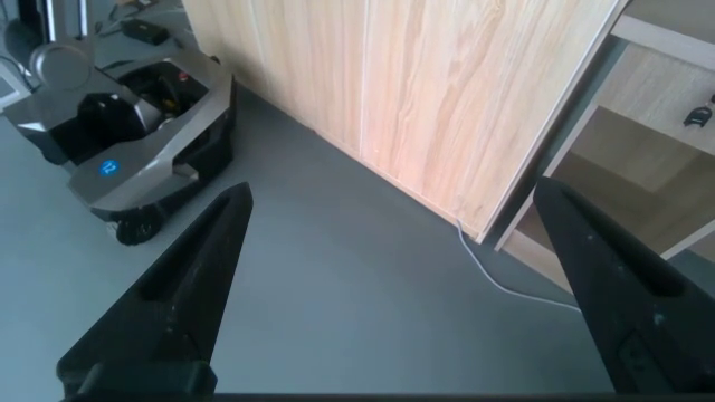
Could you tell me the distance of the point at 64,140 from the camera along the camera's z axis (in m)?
0.890

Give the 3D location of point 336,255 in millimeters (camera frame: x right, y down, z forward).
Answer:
(-45, 130, 1004)

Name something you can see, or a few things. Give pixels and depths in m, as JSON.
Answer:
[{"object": "grey floor", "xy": [334, 268], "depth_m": 0.981}, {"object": "tall wooden cupboard", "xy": [425, 91], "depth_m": 0.759}]

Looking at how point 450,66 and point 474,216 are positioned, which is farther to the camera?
point 474,216

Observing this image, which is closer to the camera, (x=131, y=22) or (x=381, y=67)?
(x=381, y=67)

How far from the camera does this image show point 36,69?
2.180ft

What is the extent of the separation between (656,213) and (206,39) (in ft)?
4.327

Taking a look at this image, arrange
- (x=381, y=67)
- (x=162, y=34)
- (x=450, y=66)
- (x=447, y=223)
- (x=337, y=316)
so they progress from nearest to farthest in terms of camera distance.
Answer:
1. (x=450, y=66)
2. (x=381, y=67)
3. (x=337, y=316)
4. (x=447, y=223)
5. (x=162, y=34)

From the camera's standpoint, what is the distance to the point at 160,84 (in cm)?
99.0

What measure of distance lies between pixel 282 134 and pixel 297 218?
0.343 m

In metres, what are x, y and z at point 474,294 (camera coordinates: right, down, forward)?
(0.317, 0.229, 0.971)

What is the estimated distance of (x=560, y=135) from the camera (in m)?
0.705

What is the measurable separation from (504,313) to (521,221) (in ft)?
0.786

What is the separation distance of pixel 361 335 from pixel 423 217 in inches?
15.59

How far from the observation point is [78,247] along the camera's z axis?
96.5 centimetres

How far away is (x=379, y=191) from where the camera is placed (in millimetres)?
1137

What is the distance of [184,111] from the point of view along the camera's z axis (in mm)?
981

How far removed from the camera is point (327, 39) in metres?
0.838
